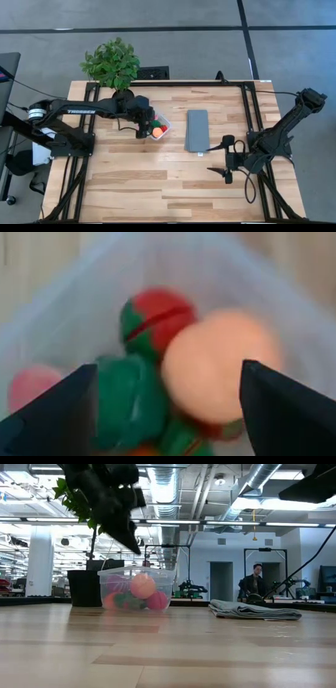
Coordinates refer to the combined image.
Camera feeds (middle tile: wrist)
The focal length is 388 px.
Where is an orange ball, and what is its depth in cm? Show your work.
Pixel: (210, 367)
Endpoints: (181, 409), (257, 319)
Apparent size = √((257 - 181)² + (409 - 319)²) = 118 px
Physical size ≈ 5.3 cm
Distance = focal length × physical size / apparent size = 388 × 5.3 / 118 = 17.4 cm
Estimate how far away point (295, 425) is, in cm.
7.5
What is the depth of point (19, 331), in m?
0.258
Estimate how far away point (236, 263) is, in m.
0.255
